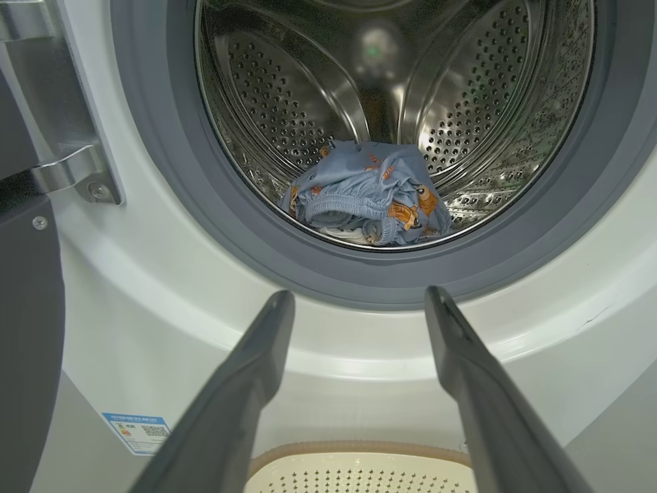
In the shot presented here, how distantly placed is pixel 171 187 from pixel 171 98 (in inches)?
1.98

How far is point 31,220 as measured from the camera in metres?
0.175

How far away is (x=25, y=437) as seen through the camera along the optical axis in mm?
191

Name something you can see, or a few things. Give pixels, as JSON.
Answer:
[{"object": "drum", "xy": [479, 103]}]

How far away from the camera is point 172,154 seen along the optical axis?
0.192 meters

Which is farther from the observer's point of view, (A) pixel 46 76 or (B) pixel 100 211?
(B) pixel 100 211

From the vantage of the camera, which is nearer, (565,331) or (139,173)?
(139,173)

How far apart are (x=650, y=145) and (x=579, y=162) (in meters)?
0.040

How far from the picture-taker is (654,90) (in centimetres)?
15.5

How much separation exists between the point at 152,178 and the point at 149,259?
6.5cm

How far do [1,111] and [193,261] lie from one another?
122mm

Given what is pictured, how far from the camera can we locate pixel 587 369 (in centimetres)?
29.3

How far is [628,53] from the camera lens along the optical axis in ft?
0.523

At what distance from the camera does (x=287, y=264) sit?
25.3 centimetres

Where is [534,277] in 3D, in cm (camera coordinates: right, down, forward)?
(16.2, 2.5, 24.6)

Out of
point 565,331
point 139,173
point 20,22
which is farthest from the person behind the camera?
point 565,331

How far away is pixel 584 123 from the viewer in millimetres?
198

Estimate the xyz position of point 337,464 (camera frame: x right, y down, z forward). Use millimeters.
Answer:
(9, 227, 350)
